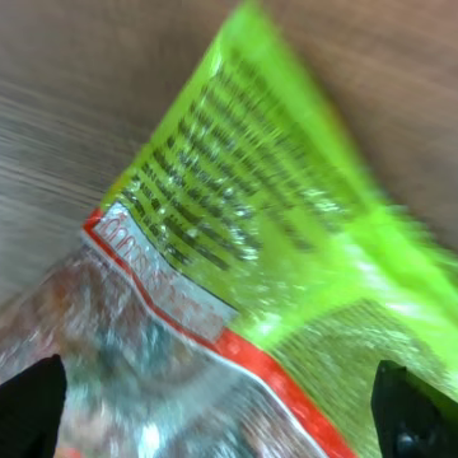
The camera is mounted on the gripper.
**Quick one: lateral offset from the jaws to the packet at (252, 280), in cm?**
1.0 centimeters right

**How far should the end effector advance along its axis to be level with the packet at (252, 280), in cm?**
3.7 centimeters

